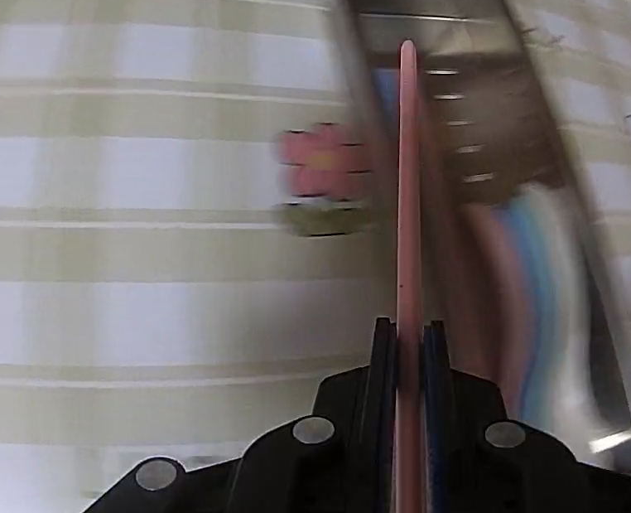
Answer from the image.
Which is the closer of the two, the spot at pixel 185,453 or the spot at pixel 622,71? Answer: The spot at pixel 185,453
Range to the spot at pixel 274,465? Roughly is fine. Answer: About 0.07 m
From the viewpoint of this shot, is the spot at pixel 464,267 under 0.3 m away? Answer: Yes
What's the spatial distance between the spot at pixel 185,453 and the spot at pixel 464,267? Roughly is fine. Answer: About 0.14 m
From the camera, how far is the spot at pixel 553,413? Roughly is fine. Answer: About 0.19 m
